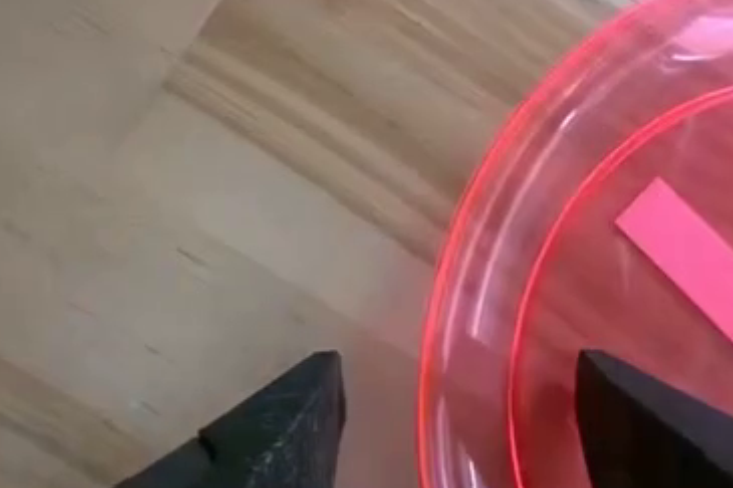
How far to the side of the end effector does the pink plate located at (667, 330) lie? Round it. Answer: 4 cm to the right
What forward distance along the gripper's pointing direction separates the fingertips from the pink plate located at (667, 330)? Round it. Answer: 1 cm
